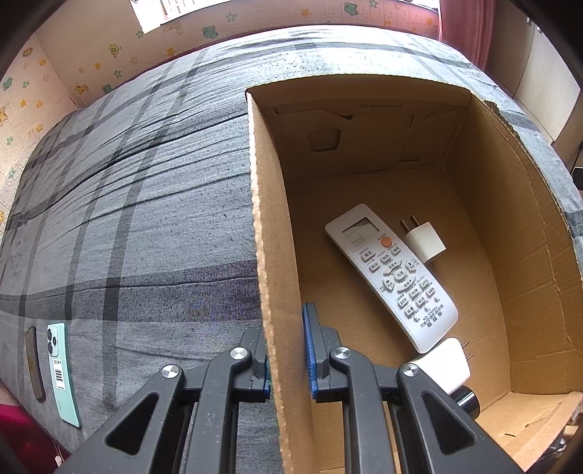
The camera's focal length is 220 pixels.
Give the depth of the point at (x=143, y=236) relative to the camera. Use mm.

231

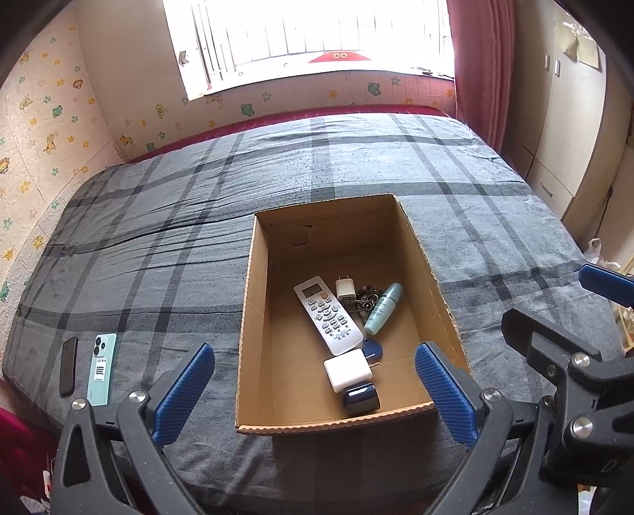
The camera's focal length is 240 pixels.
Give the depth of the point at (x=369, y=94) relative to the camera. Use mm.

1029

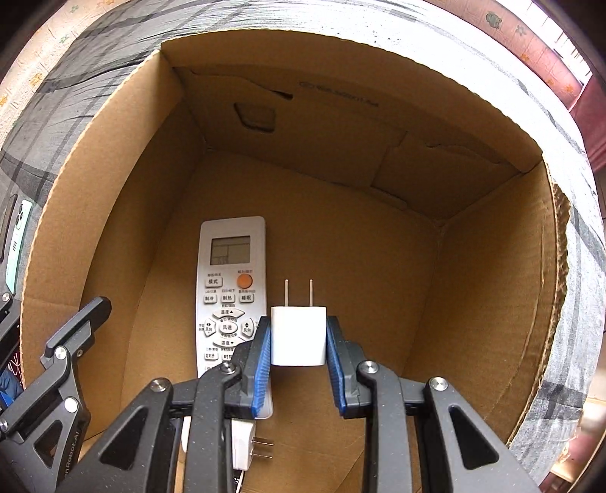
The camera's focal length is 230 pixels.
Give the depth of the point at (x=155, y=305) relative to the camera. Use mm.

155

